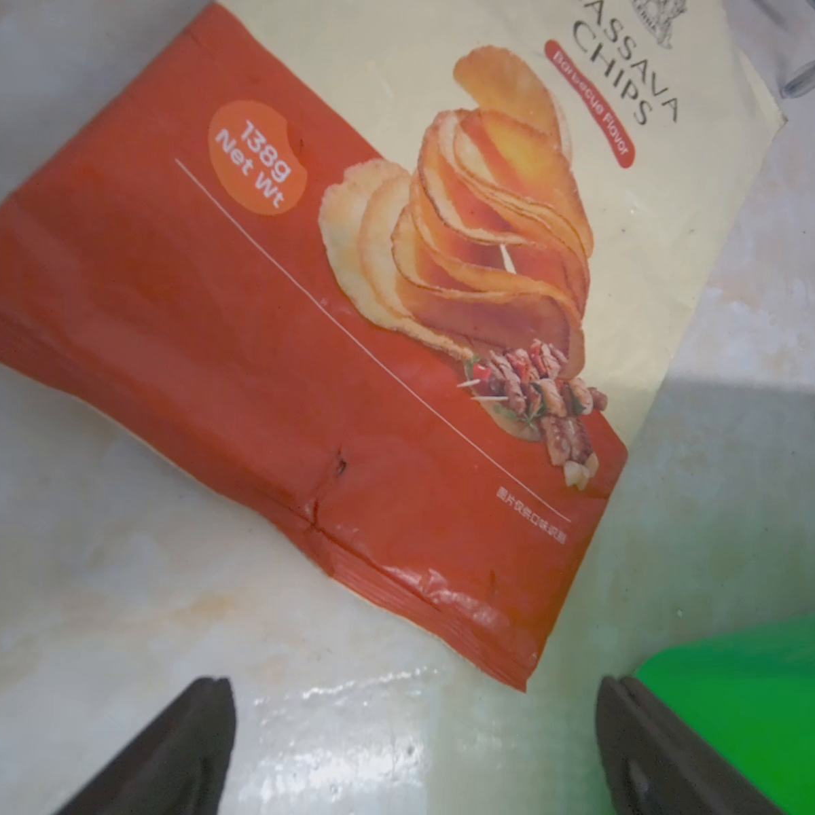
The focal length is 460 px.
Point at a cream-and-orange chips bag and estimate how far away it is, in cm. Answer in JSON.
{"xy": [356, 261], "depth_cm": 13.0}
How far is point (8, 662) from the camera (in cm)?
10.7
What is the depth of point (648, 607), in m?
0.193
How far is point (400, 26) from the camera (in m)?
0.139
